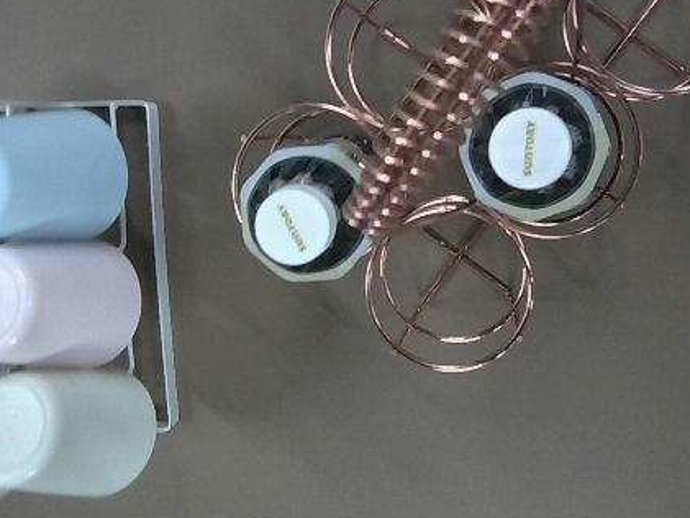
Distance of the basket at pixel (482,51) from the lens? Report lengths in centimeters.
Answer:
It's roughly 31.6 cm from the lens.
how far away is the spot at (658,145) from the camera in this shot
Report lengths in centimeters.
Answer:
46.6 cm, roughly.
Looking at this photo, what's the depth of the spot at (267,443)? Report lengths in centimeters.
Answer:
The depth is 55.3 cm.
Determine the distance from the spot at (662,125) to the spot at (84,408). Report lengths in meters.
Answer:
About 0.379 m apart.
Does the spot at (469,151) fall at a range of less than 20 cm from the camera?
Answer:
no
